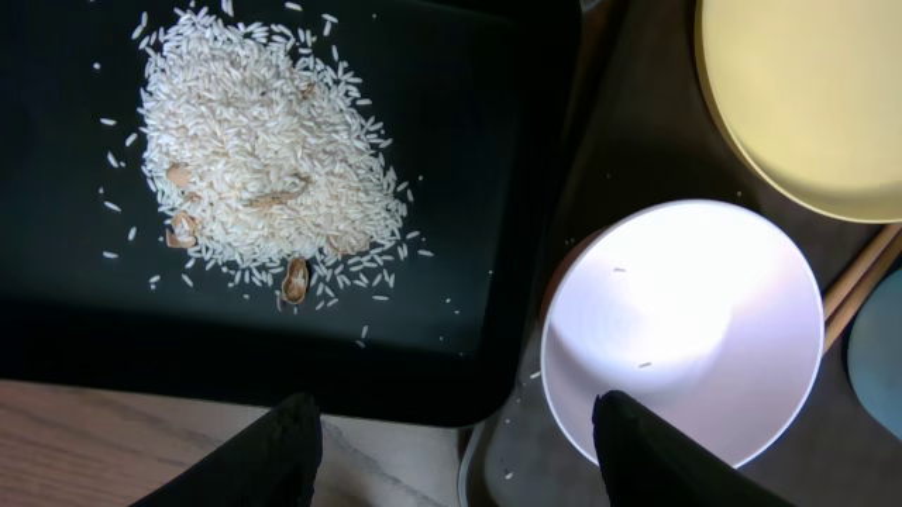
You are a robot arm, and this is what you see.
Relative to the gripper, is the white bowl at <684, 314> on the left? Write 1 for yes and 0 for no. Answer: 0
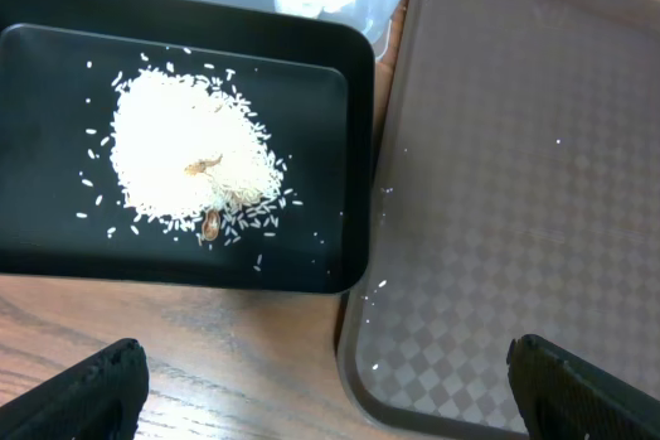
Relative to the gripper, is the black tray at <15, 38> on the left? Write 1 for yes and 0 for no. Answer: 1
